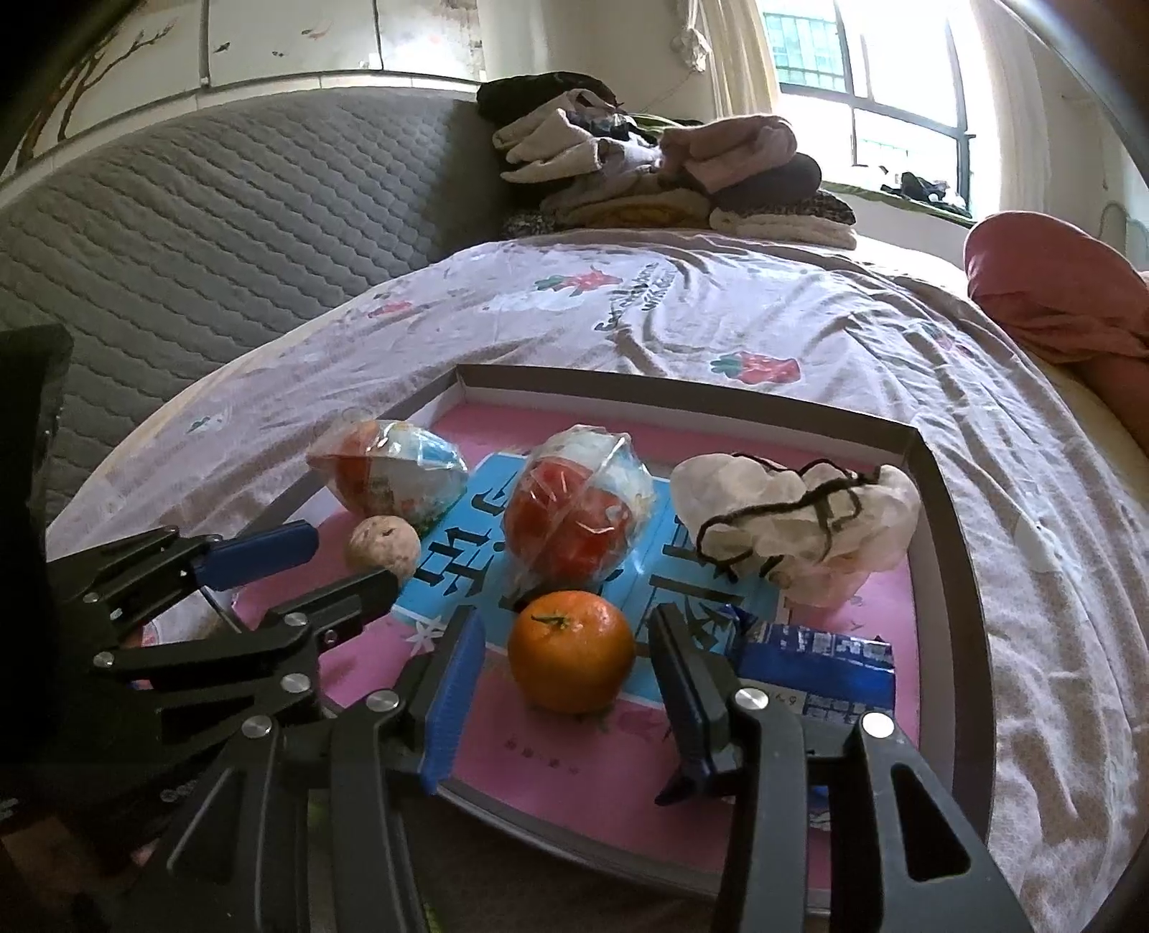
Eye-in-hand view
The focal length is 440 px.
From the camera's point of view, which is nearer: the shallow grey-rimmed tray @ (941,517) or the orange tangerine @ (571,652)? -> The orange tangerine, it seems.
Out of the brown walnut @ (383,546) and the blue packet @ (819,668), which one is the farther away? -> The brown walnut is the more distant one.
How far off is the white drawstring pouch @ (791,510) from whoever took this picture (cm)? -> About 9.9 cm.
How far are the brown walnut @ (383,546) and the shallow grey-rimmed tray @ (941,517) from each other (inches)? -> About 9.4 in, straight-line.
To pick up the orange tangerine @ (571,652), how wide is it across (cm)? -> I'd say 3.7 cm.
